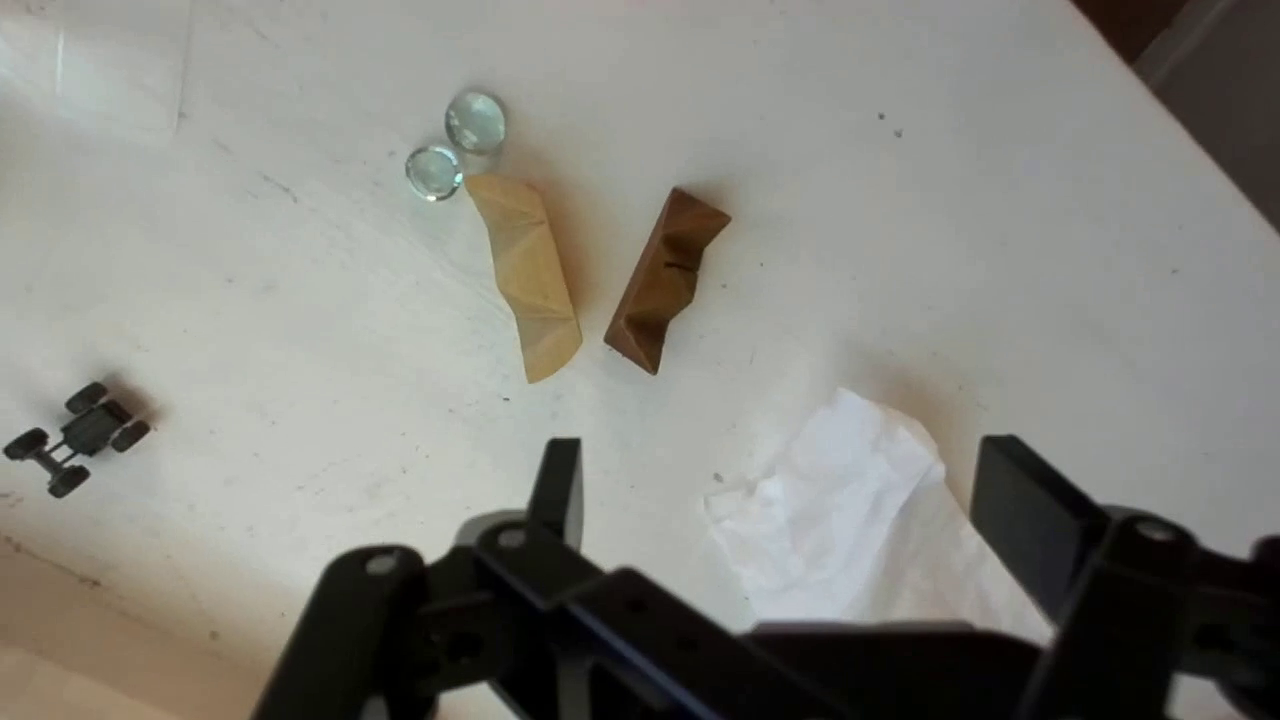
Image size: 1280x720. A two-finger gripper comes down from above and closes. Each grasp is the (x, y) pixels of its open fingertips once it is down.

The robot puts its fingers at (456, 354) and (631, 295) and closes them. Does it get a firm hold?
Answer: No

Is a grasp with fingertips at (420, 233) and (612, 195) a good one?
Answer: Yes

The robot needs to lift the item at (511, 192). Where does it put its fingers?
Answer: [[471, 283], [592, 251]]

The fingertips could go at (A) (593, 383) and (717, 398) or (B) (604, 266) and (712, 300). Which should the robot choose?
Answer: B

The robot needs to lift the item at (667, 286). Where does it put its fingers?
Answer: [[609, 253], [714, 301]]

